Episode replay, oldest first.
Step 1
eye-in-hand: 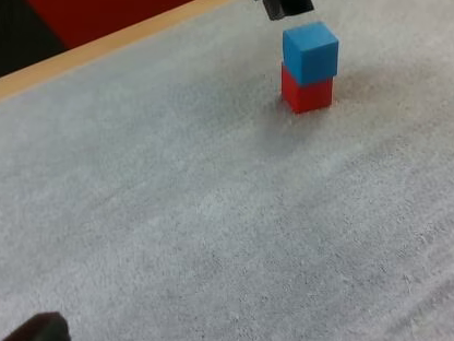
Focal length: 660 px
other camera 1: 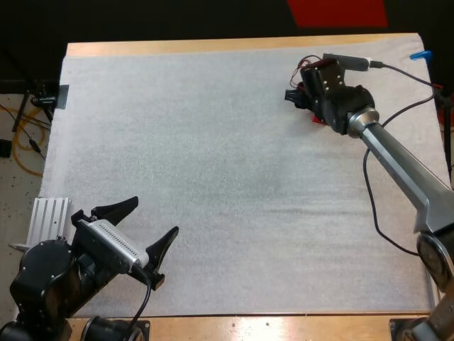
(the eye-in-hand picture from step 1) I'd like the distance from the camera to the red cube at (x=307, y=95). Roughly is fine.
64 cm
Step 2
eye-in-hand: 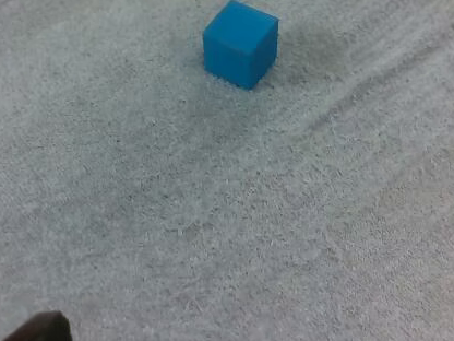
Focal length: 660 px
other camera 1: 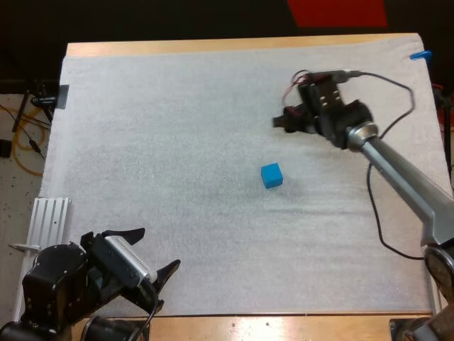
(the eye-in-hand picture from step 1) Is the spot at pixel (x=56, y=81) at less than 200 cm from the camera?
yes
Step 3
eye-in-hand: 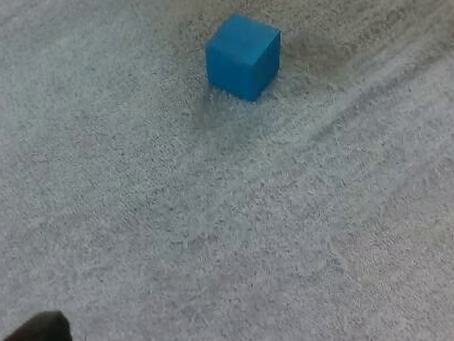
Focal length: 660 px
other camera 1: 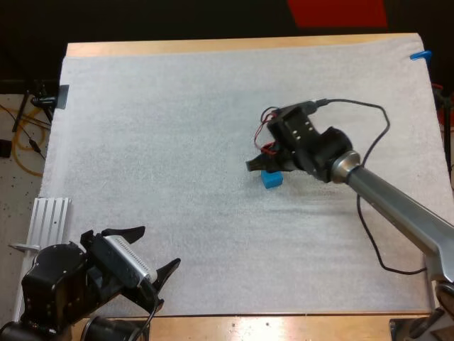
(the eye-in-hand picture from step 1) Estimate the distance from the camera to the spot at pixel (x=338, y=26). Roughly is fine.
76 cm
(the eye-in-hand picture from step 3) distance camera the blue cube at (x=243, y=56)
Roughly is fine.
45 cm
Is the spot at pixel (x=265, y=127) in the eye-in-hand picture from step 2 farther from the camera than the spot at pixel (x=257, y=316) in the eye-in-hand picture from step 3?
yes
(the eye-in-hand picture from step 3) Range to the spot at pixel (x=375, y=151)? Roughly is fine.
45 cm
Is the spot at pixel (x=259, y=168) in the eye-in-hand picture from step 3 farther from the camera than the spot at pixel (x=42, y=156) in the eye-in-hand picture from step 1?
no
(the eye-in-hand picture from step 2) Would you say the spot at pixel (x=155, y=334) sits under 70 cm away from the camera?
yes
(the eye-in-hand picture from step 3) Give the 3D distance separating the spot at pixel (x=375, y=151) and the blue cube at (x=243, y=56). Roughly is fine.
11 cm
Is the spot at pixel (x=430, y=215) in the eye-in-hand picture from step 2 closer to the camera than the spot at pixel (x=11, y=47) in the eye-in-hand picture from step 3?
yes
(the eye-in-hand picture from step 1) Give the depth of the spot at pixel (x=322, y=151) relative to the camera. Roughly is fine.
61 cm
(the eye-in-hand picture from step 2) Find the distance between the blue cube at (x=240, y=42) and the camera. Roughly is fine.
45 cm
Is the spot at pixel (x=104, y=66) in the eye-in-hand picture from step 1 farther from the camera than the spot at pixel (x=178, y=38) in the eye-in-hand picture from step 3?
yes
